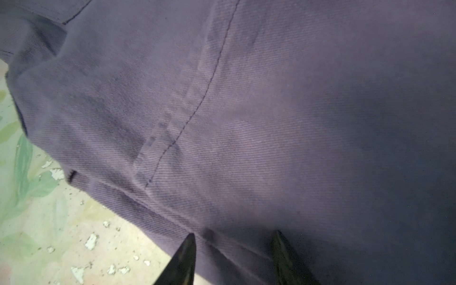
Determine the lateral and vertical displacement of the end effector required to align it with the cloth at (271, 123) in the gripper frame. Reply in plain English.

Move 0.026 m to the right and 0.056 m up.

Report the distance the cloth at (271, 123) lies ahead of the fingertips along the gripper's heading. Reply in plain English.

0.030 m from the fingertips.

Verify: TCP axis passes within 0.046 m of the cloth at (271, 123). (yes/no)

No.

